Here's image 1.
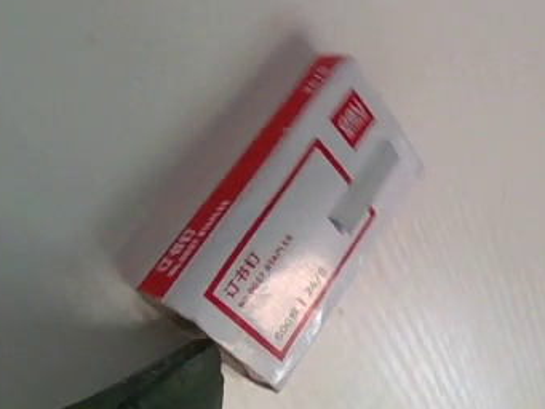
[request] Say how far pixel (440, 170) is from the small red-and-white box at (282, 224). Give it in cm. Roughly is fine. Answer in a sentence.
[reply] My estimate is 7 cm.
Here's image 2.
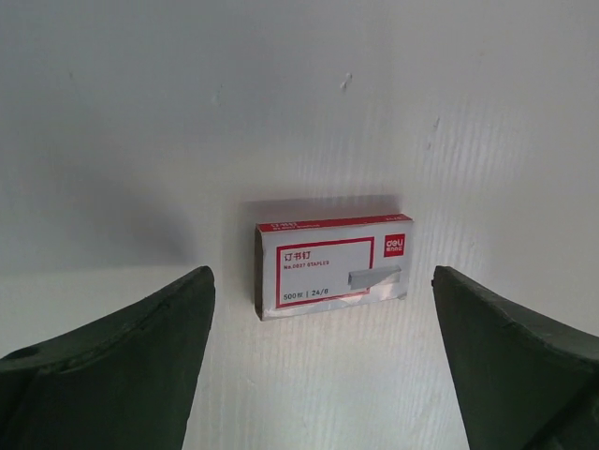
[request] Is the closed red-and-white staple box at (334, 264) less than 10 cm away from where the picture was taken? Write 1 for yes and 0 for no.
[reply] 0
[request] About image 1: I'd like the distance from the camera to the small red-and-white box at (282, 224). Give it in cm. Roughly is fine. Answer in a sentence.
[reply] I'd estimate 15 cm.
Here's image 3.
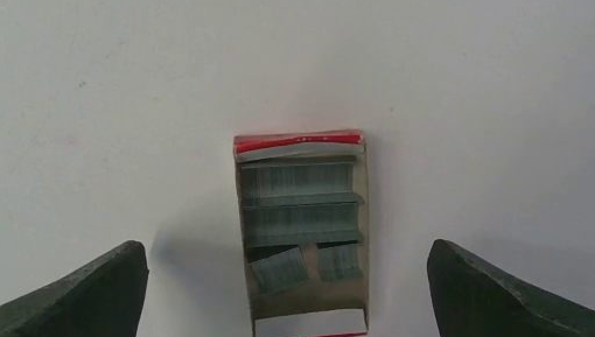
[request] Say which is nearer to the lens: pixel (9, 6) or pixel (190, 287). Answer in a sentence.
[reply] It's pixel (9, 6).
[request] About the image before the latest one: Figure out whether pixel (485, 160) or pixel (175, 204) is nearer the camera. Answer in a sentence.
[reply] That's pixel (175, 204).
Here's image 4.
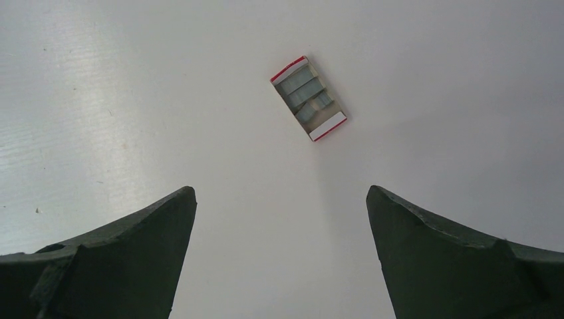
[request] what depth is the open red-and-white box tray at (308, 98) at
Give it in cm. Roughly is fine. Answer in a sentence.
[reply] It's about 26 cm away.
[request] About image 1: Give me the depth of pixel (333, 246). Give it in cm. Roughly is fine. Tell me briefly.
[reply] 16 cm.
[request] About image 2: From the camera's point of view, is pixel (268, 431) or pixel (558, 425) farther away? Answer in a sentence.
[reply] Pixel (268, 431), it's more distant.
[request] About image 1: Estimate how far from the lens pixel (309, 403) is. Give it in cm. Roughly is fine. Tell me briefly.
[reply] Somewhere near 18 cm.
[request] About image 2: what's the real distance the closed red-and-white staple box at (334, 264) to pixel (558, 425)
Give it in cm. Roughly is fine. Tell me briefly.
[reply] Around 10 cm.
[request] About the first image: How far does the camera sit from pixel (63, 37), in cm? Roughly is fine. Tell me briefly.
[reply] Estimated at 13 cm.
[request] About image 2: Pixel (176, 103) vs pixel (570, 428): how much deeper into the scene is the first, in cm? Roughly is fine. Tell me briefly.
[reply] 7 cm more distance.
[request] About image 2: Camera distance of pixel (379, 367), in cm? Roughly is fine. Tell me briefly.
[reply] About 21 cm from the camera.
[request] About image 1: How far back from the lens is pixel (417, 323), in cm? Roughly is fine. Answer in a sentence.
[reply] Pixel (417, 323) sits about 20 cm away.
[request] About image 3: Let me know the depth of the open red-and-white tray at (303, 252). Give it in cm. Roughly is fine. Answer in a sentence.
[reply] It's 15 cm away.
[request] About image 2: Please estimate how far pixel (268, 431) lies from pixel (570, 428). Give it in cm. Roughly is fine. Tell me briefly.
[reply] approx 17 cm
